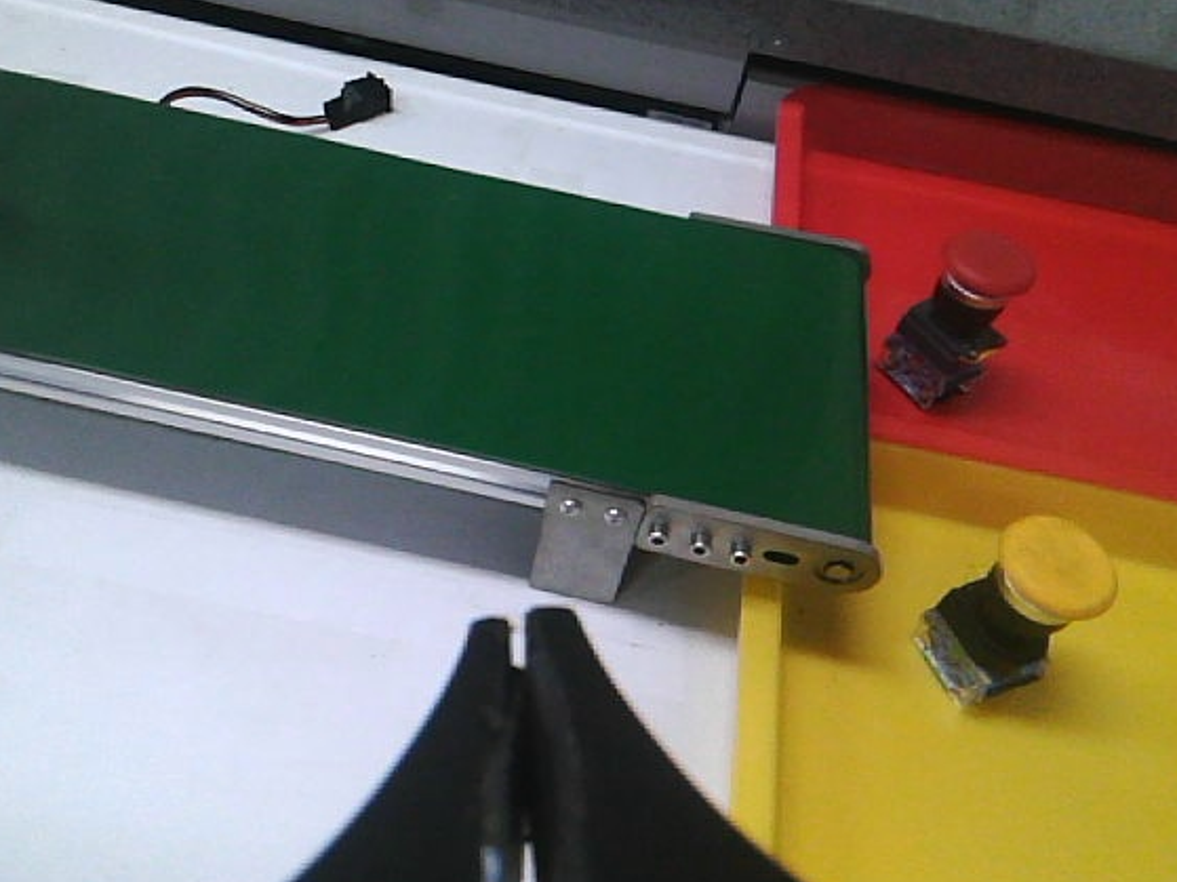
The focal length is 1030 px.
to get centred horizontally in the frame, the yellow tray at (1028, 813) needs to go left.
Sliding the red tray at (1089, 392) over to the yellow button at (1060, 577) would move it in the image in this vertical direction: down.
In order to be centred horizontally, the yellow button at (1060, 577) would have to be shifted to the left.
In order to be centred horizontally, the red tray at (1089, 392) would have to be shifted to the left.
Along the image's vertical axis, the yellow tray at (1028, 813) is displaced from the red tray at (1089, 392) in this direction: down.
